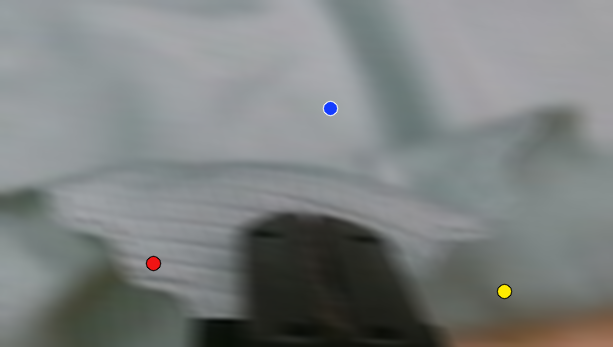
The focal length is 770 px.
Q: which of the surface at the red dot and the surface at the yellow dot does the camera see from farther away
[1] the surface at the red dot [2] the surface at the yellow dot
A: 2
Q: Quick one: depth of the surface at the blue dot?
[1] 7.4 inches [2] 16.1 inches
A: 1
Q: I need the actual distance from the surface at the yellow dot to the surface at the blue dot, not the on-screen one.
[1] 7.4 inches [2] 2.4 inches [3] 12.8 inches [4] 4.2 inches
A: 2
